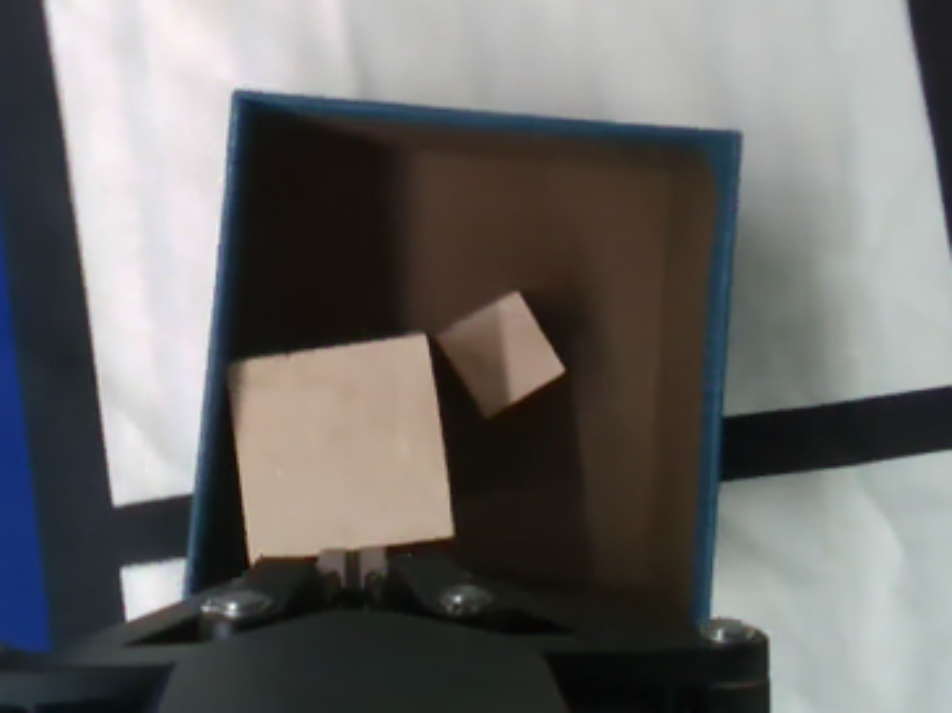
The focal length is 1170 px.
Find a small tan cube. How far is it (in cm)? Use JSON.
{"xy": [498, 347], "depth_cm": 37.1}
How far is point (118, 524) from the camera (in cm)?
39.7
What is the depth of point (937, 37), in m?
0.408
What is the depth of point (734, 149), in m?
0.330
